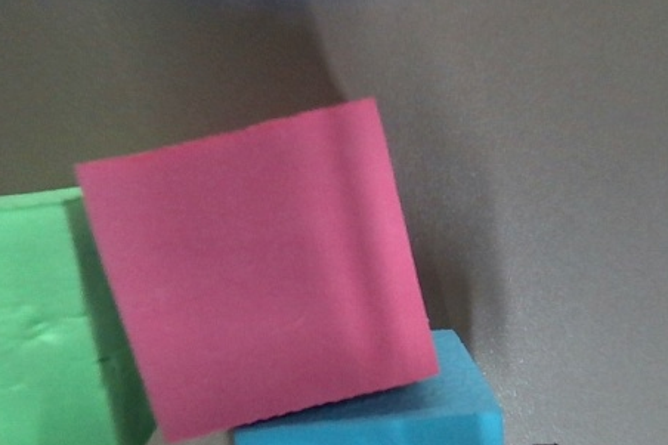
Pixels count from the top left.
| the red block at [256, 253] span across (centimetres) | 5.5 |
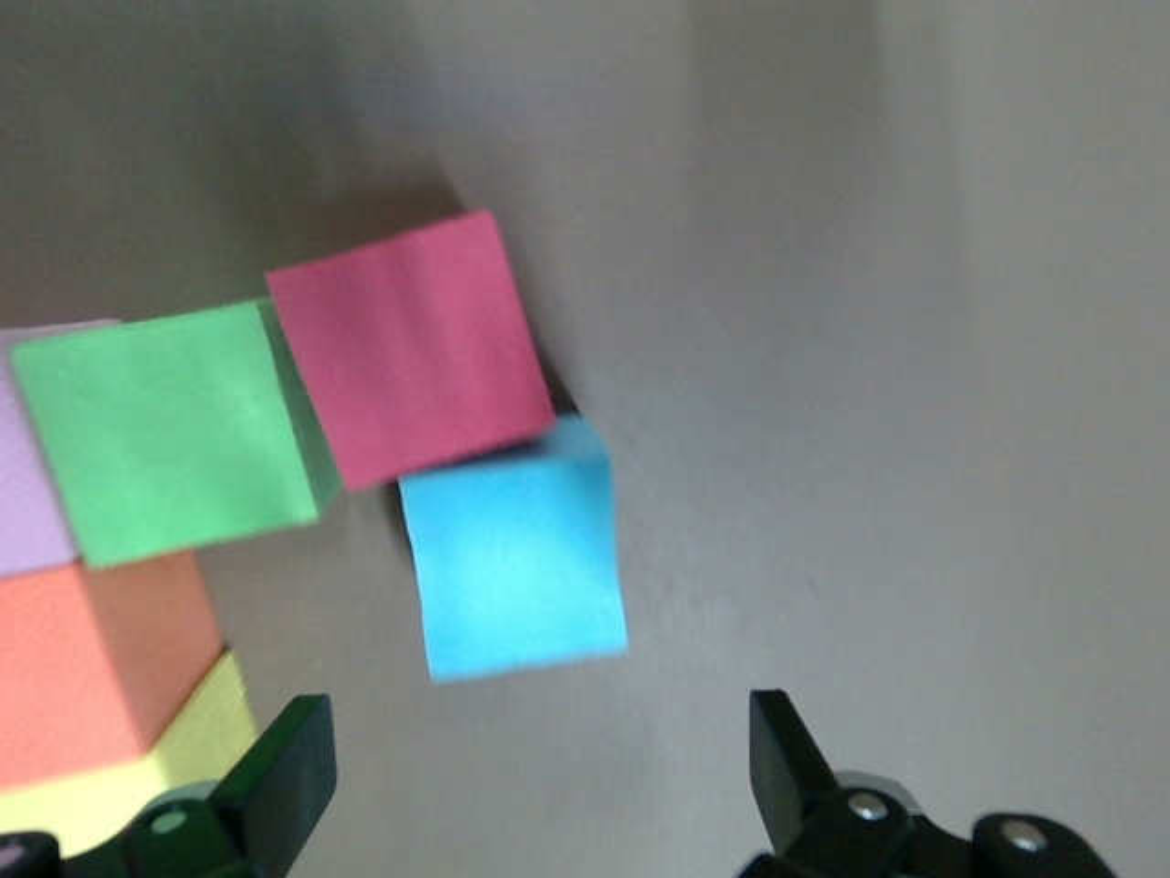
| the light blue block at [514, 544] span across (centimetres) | 5.4 |
